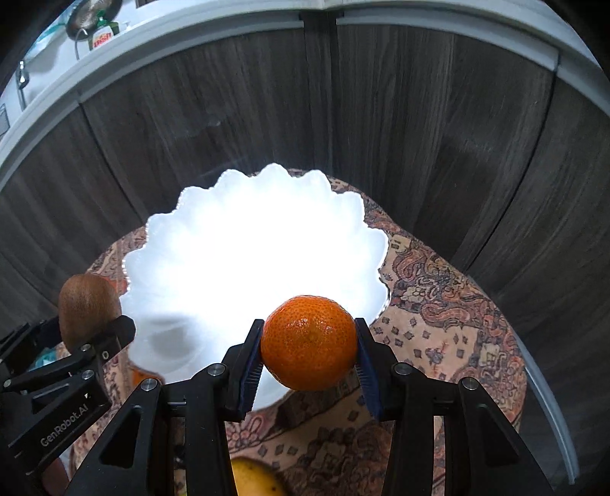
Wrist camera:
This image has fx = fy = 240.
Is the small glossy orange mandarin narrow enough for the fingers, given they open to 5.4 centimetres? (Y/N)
Y.
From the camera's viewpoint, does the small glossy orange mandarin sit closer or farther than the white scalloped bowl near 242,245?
Closer.
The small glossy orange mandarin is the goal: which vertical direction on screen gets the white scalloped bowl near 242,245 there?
Down.
